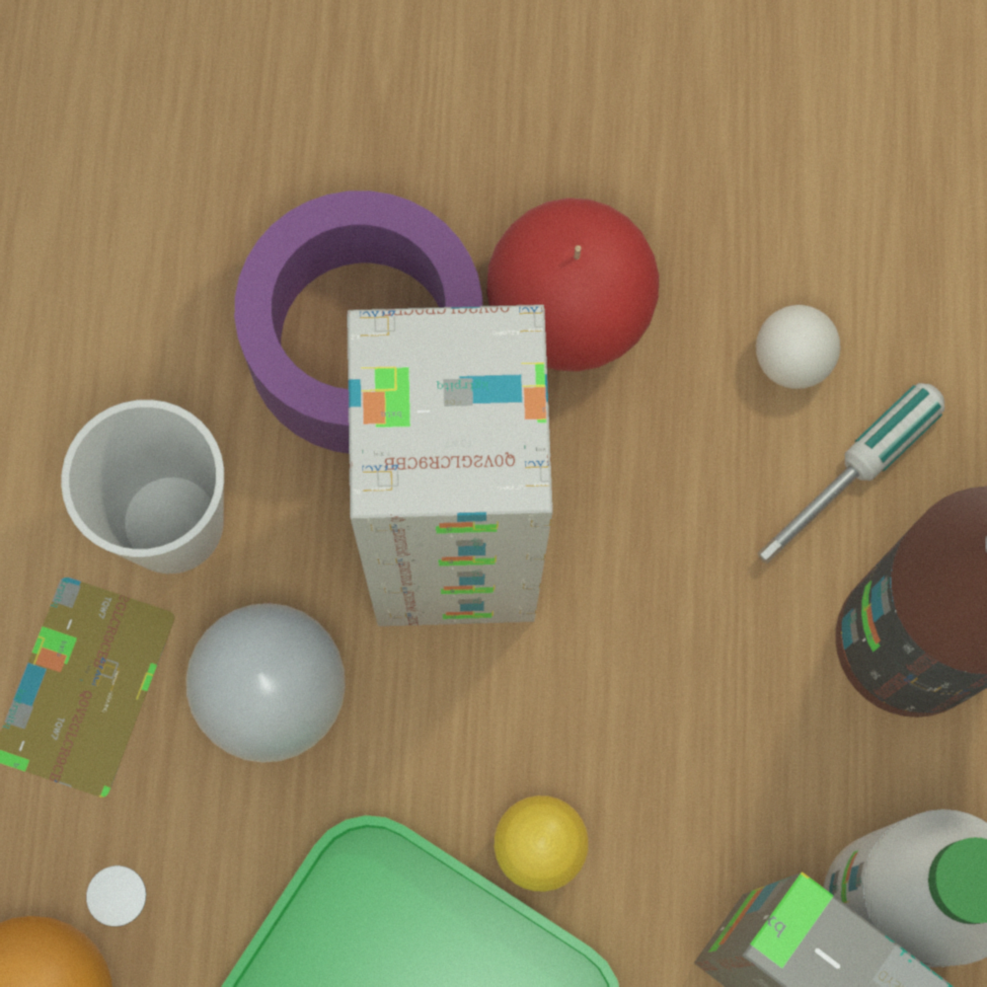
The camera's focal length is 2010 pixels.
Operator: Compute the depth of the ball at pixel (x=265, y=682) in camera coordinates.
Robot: 81.7 cm
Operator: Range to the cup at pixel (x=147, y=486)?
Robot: 90.0 cm
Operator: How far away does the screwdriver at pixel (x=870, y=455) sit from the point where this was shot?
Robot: 89.3 cm
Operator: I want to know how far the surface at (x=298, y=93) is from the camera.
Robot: 95.1 cm
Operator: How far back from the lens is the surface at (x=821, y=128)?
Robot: 95.0 cm
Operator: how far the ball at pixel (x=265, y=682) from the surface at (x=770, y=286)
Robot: 30.2 cm
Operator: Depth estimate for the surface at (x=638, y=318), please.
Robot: 87.2 cm
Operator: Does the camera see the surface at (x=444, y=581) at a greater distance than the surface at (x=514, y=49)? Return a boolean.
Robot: false
